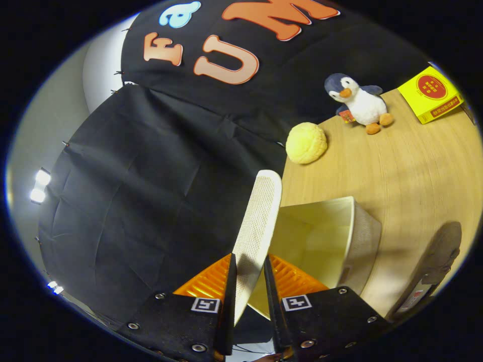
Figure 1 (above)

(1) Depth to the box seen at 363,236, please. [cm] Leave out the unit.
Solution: 18.4
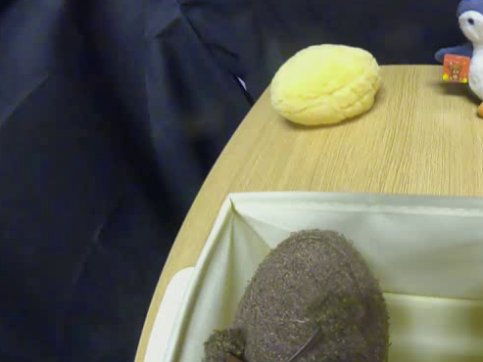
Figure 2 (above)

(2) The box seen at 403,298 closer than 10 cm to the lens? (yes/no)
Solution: no
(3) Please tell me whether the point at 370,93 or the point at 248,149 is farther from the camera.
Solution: point at 248,149
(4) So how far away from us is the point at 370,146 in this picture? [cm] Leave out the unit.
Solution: 41.1
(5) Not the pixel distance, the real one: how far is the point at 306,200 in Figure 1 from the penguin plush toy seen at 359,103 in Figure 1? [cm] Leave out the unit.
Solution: 40.1
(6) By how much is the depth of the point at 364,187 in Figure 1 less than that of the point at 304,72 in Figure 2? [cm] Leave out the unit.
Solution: 8.7
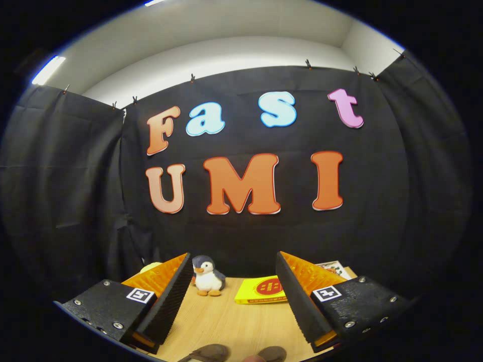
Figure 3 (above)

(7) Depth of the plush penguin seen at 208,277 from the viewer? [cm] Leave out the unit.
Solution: 55.5
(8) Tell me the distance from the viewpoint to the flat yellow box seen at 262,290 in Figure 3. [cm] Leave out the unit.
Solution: 48.5
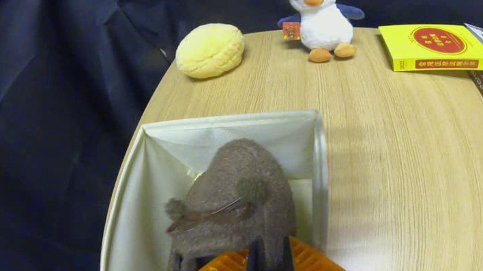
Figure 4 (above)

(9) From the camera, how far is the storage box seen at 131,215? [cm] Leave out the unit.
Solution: 20.6
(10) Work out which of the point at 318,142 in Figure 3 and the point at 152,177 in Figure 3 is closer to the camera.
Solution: point at 318,142 in Figure 3
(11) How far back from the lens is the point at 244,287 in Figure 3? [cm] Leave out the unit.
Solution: 54.0
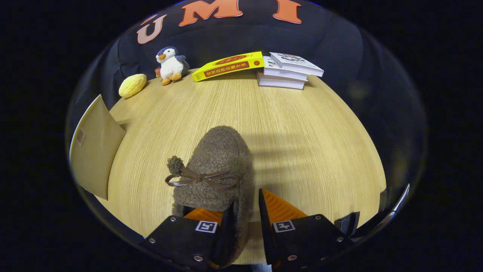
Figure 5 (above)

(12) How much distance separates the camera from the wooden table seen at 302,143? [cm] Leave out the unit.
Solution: 22.3
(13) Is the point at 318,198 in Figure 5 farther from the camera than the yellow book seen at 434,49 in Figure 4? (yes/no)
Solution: no
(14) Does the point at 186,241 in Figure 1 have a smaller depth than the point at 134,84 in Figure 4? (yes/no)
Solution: yes
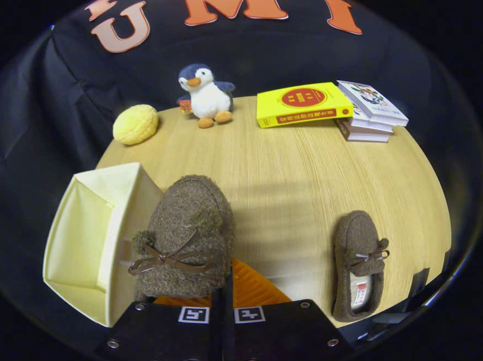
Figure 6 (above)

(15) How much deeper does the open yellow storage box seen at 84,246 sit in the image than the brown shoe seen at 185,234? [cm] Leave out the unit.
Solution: 13.0
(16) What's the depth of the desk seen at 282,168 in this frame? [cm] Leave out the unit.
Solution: 39.1
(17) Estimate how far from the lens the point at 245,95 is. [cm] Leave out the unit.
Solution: 67.2
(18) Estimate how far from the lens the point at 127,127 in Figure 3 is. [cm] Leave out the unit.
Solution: 106.2
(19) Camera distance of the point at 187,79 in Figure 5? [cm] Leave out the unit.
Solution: 41.1
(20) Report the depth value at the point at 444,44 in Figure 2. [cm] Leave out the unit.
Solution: 54.1
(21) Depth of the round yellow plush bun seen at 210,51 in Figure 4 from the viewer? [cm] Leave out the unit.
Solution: 43.9
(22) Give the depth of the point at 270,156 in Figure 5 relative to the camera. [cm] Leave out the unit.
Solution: 20.5
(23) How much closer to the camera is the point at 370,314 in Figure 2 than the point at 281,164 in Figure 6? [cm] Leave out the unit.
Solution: 28.5
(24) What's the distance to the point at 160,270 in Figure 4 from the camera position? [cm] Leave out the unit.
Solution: 22.0
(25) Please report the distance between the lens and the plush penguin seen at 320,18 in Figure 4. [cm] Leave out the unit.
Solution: 38.2
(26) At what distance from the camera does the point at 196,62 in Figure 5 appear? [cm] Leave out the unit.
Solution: 54.2
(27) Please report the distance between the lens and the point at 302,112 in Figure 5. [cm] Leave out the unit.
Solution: 28.0
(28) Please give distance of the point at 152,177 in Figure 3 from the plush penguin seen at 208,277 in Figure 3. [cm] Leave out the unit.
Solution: 76.0
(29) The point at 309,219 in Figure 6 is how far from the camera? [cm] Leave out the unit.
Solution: 31.4
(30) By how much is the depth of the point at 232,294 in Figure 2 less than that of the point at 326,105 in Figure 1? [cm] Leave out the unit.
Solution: 43.5
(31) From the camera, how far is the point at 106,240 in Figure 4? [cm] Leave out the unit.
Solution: 17.3
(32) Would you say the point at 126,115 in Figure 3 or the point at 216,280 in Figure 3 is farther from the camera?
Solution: point at 126,115 in Figure 3
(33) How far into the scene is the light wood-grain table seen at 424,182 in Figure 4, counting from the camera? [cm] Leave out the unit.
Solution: 24.2
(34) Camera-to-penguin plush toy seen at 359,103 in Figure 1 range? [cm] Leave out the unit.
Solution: 31.4
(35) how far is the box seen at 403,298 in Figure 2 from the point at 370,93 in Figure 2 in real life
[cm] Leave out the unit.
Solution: 33.3
